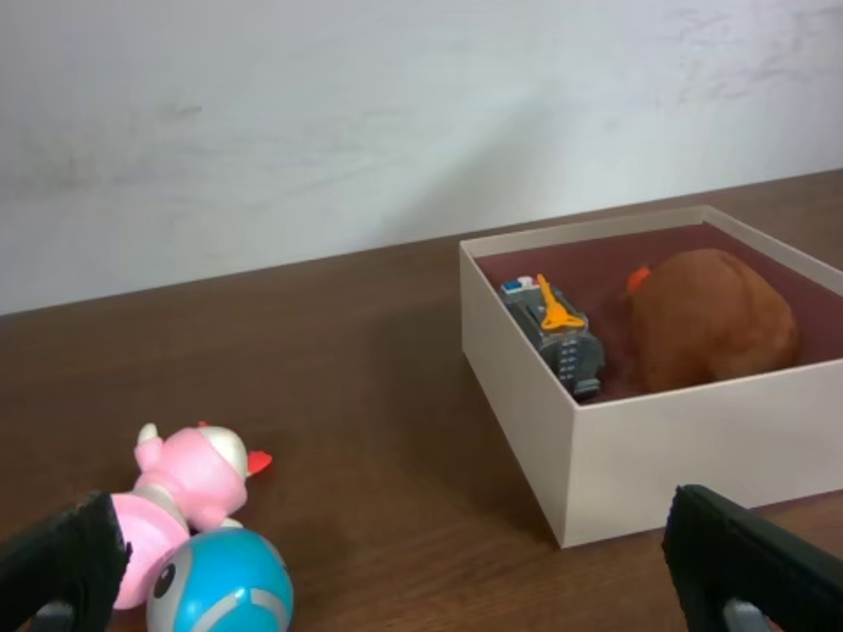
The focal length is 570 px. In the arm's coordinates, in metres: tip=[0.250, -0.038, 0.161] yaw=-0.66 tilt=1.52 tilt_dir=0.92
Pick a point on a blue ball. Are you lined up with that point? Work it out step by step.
Blue ball: pixel (220, 588)
Where the gripper would land if lowered straight down: below the picture
Offset right in the picture: about -0.080 m
Offset up in the picture: about 0.073 m
Picture right, in the arm's axes = (cos(yaw), sin(yaw)) = (cos(-0.66), sin(-0.66)) = (0.790, -0.613)
Picture up, in the arm's axes = (-sin(yaw), cos(yaw)) = (0.613, 0.790)
Move = offset right * picture right + offset up * picture up = -0.080 * (0.790, -0.613) + 0.073 * (0.613, 0.790) = (-0.018, 0.107) m
New position = tip + move = (0.250, -0.038) + (-0.018, 0.107) = (0.232, 0.069) m
Length of the move = sqrt((-0.018)^2 + 0.107^2) = 0.109 m
Lined up (within 0.02 m)? 0.109 >= 0.02, so no
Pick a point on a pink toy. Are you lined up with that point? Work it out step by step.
Pink toy: pixel (197, 466)
Where the gripper would land if lowered straight down: below the picture
Offset right in the picture: about -0.120 m
Offset up in the picture: about 0.159 m
Picture right, in the arm's axes = (cos(yaw), sin(yaw)) = (cos(-0.66), sin(-0.66)) = (0.790, -0.613)
Picture up, in the arm's axes = (-sin(yaw), cos(yaw)) = (0.613, 0.790)
Move = offset right * picture right + offset up * picture up = -0.120 * (0.790, -0.613) + 0.159 * (0.613, 0.790) = (0.003, 0.199) m
New position = tip + move = (0.250, -0.038) + (0.003, 0.199) = (0.253, 0.161) m
Length of the move = sqrt(0.003^2 + 0.199^2) = 0.199 m
Lined up (within 0.02 m)? 0.199 >= 0.02, so no
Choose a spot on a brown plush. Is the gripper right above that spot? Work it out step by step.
Brown plush: pixel (712, 323)
Where the gripper would land if lowered straight down: below the picture
Offset right in the picture: about 0.174 m
Offset up in the picture: about 0.221 m
Picture right, in the arm's axes = (cos(yaw), sin(yaw)) = (cos(-0.66), sin(-0.66)) = (0.790, -0.613)
Picture up, in the arm's axes = (-sin(yaw), cos(yaw)) = (0.613, 0.790)
Move = offset right * picture right + offset up * picture up = 0.174 * (0.790, -0.613) + 0.221 * (0.613, 0.790) = (0.273, 0.068) m
New position = tip + move = (0.250, -0.038) + (0.273, 0.068) = (0.523, 0.030) m
Length of the move = sqrt(0.273^2 + 0.068^2) = 0.281 m
Lined up (within 0.02 m)? 0.281 >= 0.02, so no
